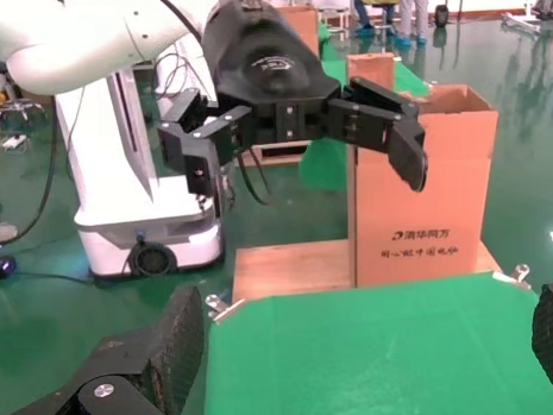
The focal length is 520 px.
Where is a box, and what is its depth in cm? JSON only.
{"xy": [414, 228], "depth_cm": 174.0}
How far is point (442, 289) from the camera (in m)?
1.00
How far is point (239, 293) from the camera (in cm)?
229.5
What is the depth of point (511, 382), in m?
0.78
